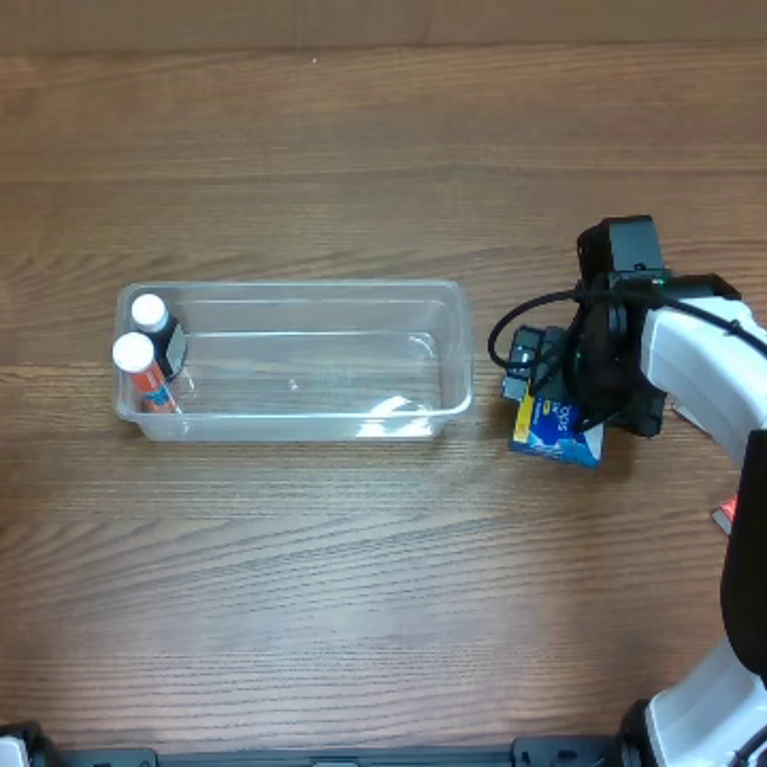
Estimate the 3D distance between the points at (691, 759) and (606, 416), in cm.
30.0
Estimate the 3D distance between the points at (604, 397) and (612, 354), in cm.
9.4
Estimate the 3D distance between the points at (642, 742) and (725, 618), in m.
0.215
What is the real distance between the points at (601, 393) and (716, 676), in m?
0.271
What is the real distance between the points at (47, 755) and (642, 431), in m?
0.556
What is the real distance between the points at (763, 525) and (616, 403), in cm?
36.8
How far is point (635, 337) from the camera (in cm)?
66.6
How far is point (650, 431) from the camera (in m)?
0.855
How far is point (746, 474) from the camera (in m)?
0.493
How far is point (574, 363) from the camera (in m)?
0.815
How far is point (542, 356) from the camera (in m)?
0.847
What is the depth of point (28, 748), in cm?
68.2
